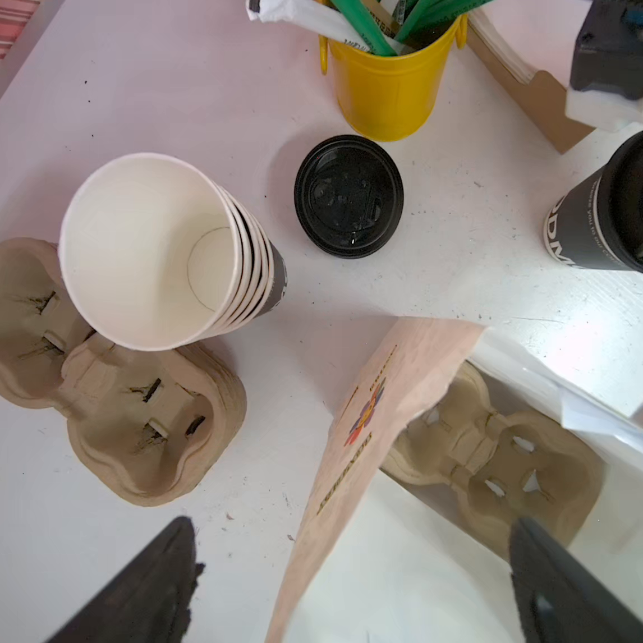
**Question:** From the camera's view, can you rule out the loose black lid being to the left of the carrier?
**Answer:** no

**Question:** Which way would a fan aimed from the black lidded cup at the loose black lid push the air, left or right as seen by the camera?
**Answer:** left

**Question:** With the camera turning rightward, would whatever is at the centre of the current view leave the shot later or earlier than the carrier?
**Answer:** earlier

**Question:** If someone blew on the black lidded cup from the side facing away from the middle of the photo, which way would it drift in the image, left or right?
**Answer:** left

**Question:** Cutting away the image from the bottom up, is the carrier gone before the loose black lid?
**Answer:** yes

